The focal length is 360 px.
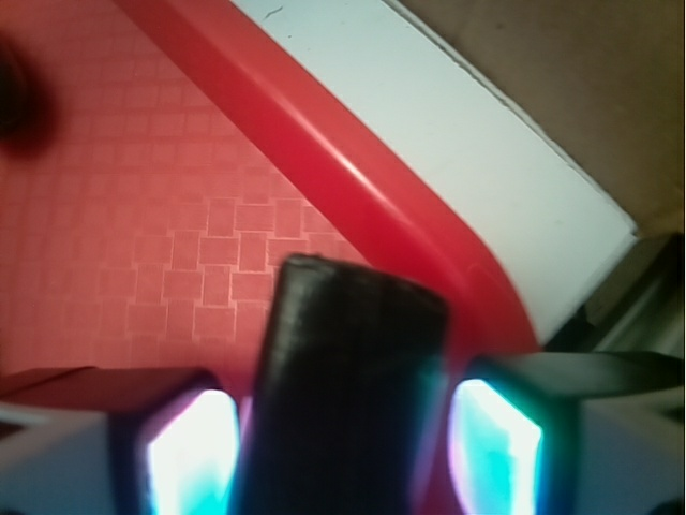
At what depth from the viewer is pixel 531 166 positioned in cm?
9.1

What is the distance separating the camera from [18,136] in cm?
9.0

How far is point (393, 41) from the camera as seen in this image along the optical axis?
94 millimetres

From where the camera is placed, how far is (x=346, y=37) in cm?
9.4

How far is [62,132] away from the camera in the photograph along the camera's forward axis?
0.091 metres

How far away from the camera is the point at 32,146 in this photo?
90mm

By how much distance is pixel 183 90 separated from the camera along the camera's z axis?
94 mm
